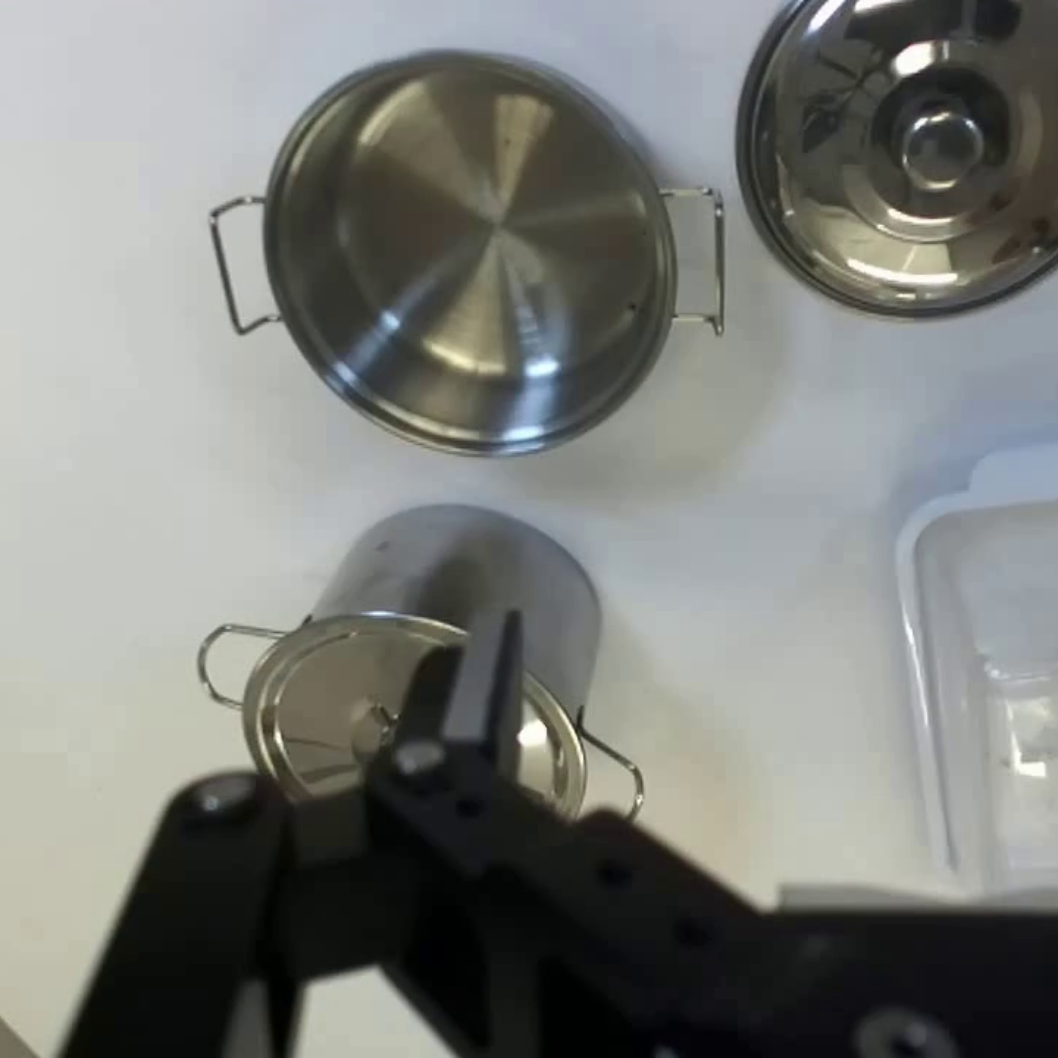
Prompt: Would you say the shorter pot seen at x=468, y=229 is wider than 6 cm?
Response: yes

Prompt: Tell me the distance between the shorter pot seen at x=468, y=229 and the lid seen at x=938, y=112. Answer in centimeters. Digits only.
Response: 12.0

